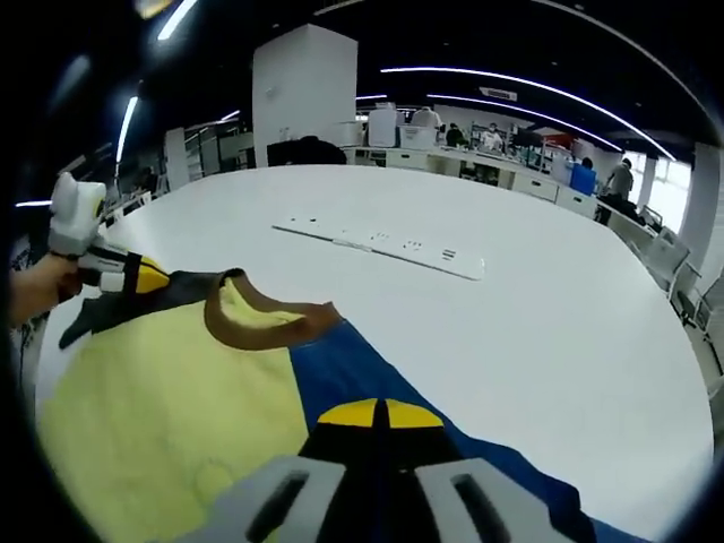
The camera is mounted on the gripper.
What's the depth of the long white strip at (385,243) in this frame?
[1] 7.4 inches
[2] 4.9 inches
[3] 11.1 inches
3
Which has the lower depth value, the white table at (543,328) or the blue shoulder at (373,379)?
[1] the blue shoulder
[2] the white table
1
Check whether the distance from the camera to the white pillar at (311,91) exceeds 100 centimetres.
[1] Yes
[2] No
1
